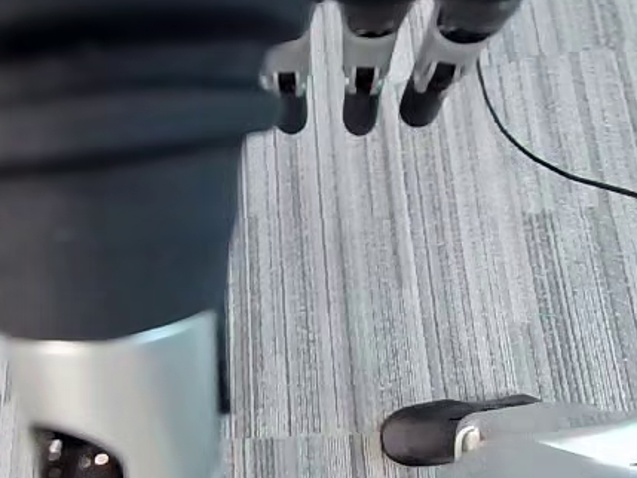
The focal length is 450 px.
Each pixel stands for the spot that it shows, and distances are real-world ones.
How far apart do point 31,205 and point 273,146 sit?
0.62 metres

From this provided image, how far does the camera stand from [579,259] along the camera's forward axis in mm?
542

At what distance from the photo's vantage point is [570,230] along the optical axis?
550mm

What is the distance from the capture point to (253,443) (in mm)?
559

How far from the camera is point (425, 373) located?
543 millimetres

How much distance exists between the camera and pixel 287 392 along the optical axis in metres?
0.57

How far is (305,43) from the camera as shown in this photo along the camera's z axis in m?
0.13

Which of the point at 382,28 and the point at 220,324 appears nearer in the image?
the point at 220,324

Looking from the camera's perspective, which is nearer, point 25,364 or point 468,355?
point 25,364

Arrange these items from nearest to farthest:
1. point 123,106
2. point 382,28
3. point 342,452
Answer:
point 123,106
point 382,28
point 342,452

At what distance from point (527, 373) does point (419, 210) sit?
0.740 ft

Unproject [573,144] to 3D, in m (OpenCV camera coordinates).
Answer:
(0.311, -0.116, 0.571)

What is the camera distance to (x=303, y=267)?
600 millimetres

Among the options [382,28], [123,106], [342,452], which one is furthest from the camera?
[342,452]

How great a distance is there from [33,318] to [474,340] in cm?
54.4

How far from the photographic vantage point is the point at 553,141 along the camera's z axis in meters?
0.58

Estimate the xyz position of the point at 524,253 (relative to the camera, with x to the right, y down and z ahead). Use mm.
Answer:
(244, 17, 554)

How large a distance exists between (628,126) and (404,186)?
0.27 m

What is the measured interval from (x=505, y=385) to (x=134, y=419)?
0.53 metres

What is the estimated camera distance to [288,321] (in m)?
0.59

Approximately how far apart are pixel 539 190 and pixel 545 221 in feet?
0.13

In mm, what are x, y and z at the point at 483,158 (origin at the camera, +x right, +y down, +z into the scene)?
(209, -104, 588)

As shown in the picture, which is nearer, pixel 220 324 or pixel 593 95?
pixel 220 324
